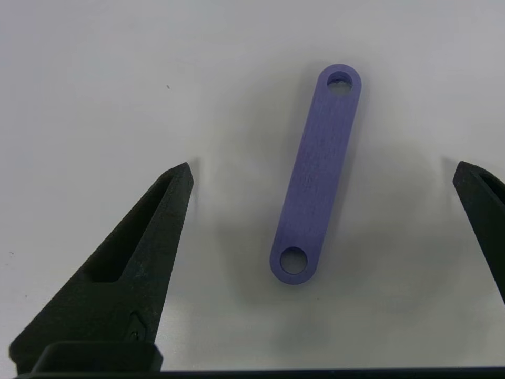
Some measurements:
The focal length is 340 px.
**How long is it, the purple strip located at (316,173)?**
3.5 inches.

**Please report the distance between the lens and the purple strip located at (316,173).**
5.1 inches.

**Give me the width of the purple strip located at (316,173), please.**
0.7 inches.

